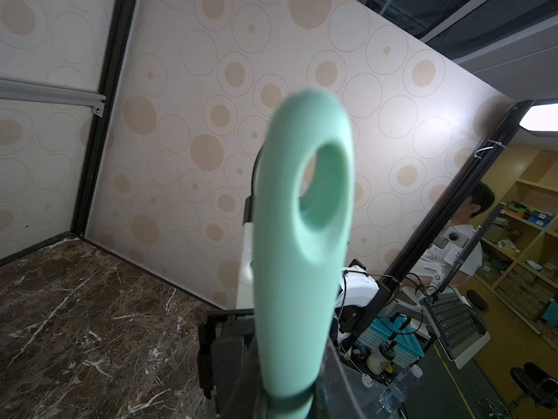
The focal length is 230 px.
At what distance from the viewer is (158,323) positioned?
0.683 metres

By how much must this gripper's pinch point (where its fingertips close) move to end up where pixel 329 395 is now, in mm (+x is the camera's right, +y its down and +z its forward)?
(10, -3, -32)

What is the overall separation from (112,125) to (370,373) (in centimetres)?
120.7

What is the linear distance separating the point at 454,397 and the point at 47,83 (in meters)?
3.234

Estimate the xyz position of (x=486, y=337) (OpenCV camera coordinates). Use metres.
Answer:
(0.741, 0.427, 0.800)

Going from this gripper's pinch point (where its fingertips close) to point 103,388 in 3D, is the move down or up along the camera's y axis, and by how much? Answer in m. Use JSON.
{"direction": "down", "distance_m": 0.306}

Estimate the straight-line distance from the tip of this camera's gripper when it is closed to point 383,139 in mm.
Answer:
670

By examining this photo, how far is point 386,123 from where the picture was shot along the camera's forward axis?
0.636 meters

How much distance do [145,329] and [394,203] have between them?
2.578 feet

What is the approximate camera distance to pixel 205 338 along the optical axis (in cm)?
17.2

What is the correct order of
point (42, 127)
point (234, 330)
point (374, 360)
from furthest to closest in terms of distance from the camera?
point (374, 360)
point (42, 127)
point (234, 330)

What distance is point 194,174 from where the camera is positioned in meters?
0.756

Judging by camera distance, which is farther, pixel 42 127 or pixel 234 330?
pixel 42 127

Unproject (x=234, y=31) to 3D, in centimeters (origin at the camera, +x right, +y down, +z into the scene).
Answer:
(-11.6, -44.1, 62.5)

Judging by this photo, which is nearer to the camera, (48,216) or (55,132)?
(55,132)

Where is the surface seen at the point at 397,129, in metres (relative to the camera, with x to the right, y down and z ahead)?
(0.331, -0.209, 0.637)

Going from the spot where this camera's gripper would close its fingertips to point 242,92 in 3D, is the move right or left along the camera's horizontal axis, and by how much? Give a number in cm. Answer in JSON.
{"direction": "left", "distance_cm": 10.4}

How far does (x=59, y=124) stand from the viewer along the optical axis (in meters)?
0.639

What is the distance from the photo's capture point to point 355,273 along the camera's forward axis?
0.454 m

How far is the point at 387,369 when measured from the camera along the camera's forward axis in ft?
2.925

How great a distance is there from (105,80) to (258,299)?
34.25 inches

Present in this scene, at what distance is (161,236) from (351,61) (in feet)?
2.582

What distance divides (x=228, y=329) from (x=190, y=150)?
665 mm

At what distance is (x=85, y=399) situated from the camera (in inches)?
19.18

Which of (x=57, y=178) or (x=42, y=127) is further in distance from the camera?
(x=57, y=178)

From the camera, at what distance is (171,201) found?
79.6 cm

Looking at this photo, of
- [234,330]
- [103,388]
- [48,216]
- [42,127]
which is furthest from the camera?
[48,216]
